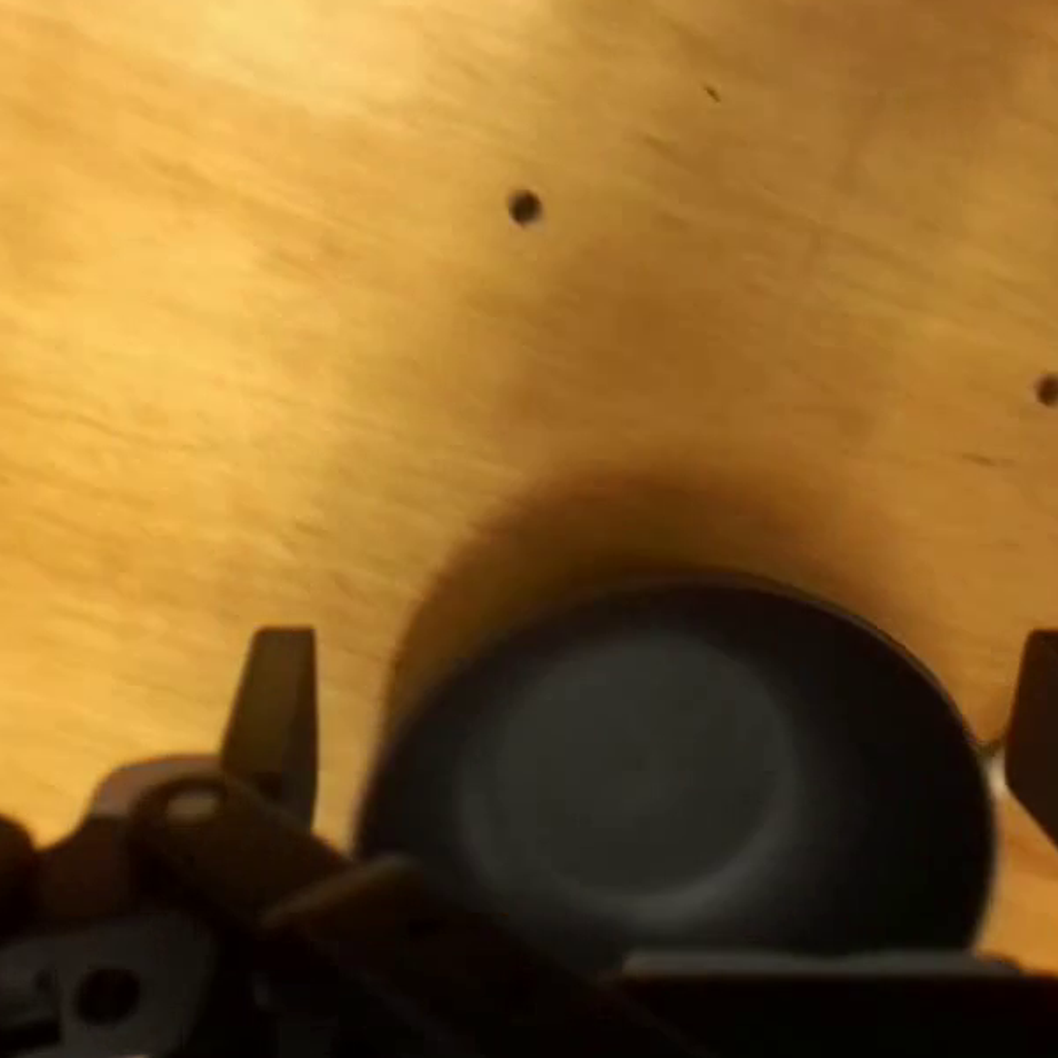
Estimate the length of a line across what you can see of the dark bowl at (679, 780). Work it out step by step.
Real size ≈ 16.6 cm
Opposite edges: (369, 788), (973, 754)
Size in pixels = √((973 - 369)² + (788 - 754)²) = 605 px
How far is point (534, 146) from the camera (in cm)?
35.5
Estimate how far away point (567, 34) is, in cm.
34.6
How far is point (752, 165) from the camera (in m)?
0.354
